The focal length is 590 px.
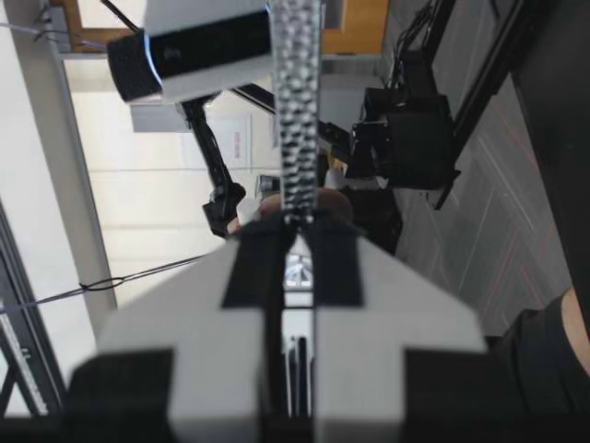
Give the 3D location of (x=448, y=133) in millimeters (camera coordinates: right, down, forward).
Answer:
(215, -133, 807)

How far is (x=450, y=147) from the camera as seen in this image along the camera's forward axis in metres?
0.805

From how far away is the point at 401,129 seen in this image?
81.2cm

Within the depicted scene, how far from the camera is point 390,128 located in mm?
811

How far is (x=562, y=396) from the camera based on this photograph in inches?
31.38

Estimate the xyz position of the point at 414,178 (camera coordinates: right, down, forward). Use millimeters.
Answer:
(169, -71, 814)

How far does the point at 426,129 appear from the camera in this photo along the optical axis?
0.811 metres

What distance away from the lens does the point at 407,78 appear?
2.876ft

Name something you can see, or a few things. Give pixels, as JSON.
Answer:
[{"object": "textured handle", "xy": [297, 110]}]

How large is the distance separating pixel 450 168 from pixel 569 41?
13.02 inches

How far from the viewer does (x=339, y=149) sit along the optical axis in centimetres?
84.6

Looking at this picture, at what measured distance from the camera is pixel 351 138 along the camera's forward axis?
82.7cm
